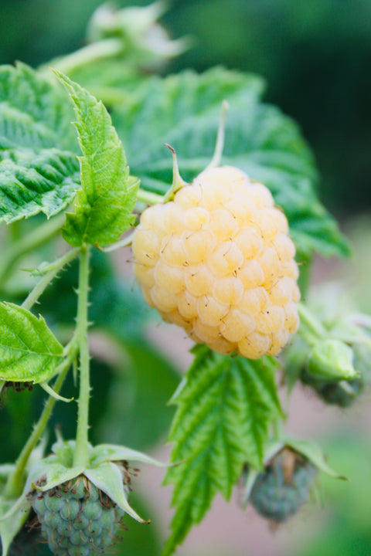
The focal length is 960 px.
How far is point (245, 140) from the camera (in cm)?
14.6
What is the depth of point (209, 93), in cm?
15.0
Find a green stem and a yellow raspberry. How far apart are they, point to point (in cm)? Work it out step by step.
Green stem: pixel (83, 363), depth ≈ 10.6 cm
Yellow raspberry: pixel (221, 263), depth ≈ 10.6 cm
Difference across the image ≈ 1.9 cm
Depth difference = 10.6 - 10.6 = 0.0 cm
Distance = √(difference across the image² + depth difference²) = √(1.9² + 0.0²) = 1.9 cm
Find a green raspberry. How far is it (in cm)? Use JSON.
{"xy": [283, 486], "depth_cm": 13.0}
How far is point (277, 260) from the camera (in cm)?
10.8
